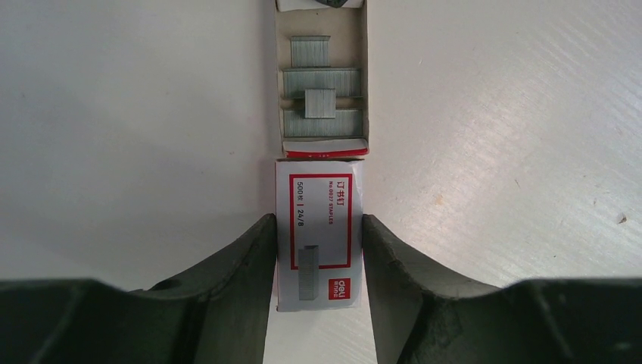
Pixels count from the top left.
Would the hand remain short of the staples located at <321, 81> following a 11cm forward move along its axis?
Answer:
no
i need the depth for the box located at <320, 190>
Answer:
approx. 13.7cm
